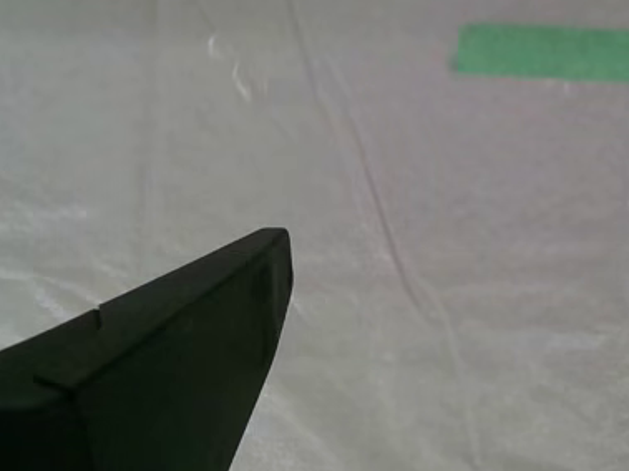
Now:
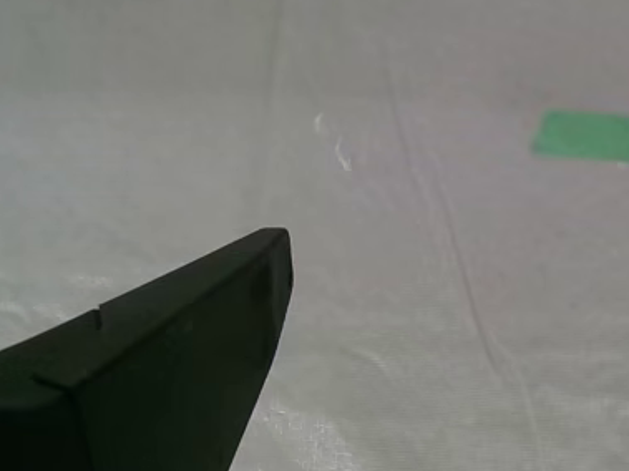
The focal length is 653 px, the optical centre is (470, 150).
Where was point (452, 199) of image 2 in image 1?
[363, 126]
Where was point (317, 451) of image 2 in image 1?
hidden
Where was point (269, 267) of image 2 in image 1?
on the gripper
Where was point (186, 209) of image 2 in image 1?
[75, 147]
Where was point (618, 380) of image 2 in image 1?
[545, 312]
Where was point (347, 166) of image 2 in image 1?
[247, 93]
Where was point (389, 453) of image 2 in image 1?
[308, 392]
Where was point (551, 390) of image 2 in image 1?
[475, 324]
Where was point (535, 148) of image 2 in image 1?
[453, 66]
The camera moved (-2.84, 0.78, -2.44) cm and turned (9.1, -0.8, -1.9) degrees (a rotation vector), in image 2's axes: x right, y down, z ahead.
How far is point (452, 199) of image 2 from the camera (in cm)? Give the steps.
Match in image 1: (363, 126)
Lens distortion: small
Without the rotation = (363, 126) rotated by (-9.1, 0.8, 1.9) degrees = (371, 227)
Disparity in x = 371 - 452 = -81 px
Pixels from centre = 371 - 470 = -99 px
Depth = (focal length × move right - pixels from centre × move ahead) / disparity = (653 × (-2.84) - (-99) × (-2.44)) / (-81) = (-1854.52 - 241.56) / (-81) = -2096.08 / (-81) = 25.9 cm
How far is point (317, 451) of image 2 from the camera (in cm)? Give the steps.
Match in image 1: hidden, so can't triangulate
Depth ≈ 24.4 cm
